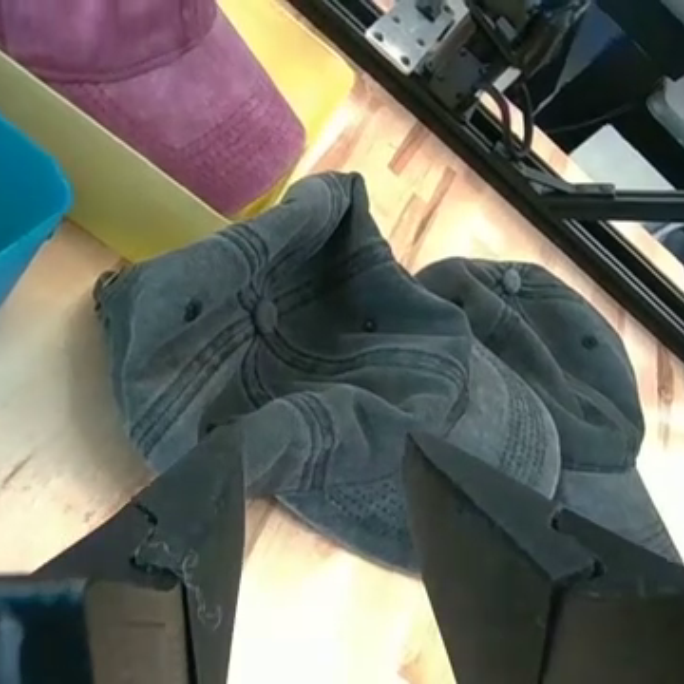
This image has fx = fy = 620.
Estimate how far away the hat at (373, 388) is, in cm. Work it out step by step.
Actual size ~ 19.4 cm
Opposite edges: (334, 174), (407, 568)
Size in the image = sqrt((407 - 334)**2 + (568 - 174)**2) = 401 px
Distance from the camera = focal length * actual size / size in the image = 620 * 19.4 / 401 = 30.0 cm
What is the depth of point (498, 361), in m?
0.335
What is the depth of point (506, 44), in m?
0.475
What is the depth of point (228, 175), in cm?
29.5
